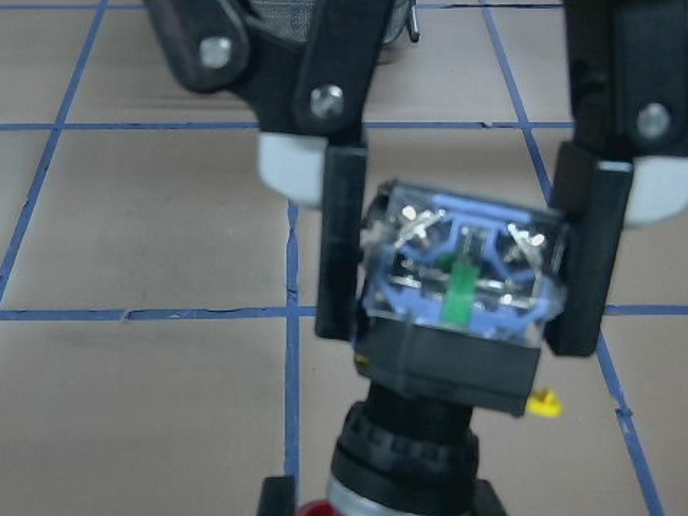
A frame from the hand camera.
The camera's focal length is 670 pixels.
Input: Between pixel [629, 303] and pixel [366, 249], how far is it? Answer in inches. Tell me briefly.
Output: Looks like 19.3 inches.
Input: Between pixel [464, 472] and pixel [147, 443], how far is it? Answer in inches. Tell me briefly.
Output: Looks like 14.5 inches.
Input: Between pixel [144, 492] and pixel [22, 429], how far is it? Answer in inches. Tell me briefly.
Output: Looks like 4.0 inches.
